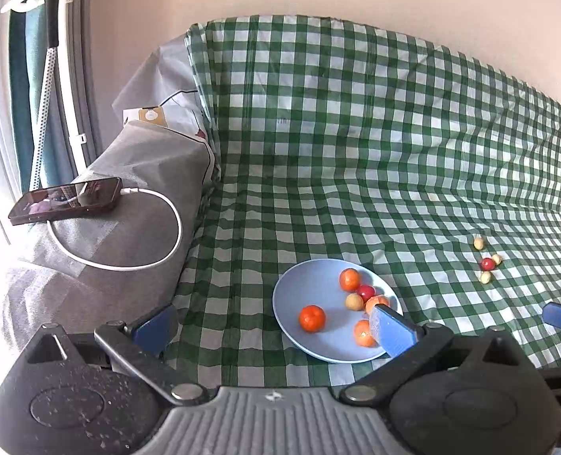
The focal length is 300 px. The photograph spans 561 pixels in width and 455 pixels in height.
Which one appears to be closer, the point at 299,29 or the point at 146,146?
the point at 146,146

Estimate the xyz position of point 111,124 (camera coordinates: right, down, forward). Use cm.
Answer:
(-58.0, -36.1, 84.9)

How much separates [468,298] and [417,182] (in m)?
0.372

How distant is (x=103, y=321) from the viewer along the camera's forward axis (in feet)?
0.735

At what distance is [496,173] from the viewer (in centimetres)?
71.9

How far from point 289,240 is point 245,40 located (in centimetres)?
48.2

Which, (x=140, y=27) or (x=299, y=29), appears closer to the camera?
(x=299, y=29)

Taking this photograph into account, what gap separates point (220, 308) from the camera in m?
0.396

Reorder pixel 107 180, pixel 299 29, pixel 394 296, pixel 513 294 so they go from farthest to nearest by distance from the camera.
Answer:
pixel 299 29
pixel 513 294
pixel 394 296
pixel 107 180

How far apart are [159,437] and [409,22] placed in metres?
0.979

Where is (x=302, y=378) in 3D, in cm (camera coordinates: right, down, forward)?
(2.8, 18.2, 32.3)

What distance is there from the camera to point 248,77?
621 mm

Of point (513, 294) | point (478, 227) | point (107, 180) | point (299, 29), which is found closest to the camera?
point (107, 180)

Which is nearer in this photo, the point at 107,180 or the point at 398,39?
the point at 107,180

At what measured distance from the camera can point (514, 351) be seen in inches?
2.53

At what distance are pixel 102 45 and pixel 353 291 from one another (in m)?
0.999

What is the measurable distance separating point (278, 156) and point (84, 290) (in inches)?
21.71

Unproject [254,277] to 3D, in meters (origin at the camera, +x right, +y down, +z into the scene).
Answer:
(-0.040, 0.078, 0.452)

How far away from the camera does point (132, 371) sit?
0.063 m

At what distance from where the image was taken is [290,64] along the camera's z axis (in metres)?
0.614

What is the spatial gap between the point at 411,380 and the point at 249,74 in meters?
0.690

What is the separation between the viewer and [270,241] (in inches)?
20.97

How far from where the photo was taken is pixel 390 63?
61.7 cm
